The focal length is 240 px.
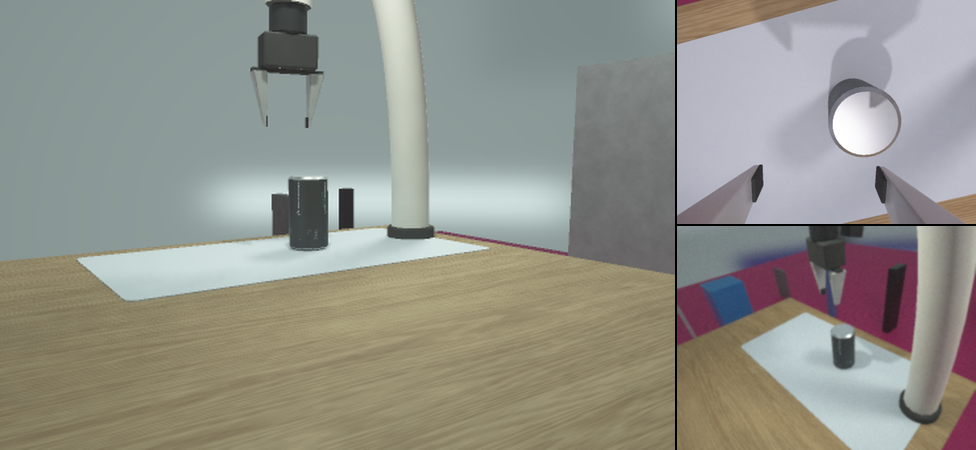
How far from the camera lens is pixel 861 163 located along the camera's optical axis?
0.355m

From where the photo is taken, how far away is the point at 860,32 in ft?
1.047

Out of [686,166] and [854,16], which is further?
[686,166]

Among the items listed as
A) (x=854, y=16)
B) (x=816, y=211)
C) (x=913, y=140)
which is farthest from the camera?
(x=816, y=211)

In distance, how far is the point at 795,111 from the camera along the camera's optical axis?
0.340 meters

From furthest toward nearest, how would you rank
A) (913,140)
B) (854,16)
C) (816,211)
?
(816,211) → (913,140) → (854,16)

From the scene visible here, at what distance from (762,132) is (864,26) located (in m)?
0.200

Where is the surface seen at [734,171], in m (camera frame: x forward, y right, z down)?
(0.358, -0.134, 0.088)

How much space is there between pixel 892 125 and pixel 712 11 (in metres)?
0.268

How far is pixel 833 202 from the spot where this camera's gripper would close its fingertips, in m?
0.246

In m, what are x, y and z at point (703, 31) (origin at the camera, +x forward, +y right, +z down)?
(0.321, -0.161, -0.106)

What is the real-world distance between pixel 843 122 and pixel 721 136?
0.211 metres

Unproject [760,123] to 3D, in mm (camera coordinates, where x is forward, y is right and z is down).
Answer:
(344, -92, 16)

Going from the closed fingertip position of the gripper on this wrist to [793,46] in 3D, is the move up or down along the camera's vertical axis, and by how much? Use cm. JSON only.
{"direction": "up", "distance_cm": 12.3}

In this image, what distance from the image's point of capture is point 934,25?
31.7 centimetres

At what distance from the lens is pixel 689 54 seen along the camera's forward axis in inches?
12.81

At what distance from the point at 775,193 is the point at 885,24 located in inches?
11.22

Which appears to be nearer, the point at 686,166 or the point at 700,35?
the point at 700,35

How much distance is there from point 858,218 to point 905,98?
193mm

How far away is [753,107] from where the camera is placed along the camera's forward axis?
33.9 centimetres

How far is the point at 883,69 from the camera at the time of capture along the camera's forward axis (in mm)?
328

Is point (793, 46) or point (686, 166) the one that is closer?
point (793, 46)

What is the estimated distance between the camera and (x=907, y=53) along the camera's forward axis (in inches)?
12.75

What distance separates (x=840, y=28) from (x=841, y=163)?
0.188m

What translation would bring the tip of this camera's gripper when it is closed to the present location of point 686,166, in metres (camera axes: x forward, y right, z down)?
(0.215, -0.201, 0.042)

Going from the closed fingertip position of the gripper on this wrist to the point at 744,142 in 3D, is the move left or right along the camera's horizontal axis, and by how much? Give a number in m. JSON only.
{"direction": "left", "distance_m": 0.113}

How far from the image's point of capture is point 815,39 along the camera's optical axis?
32.1 cm
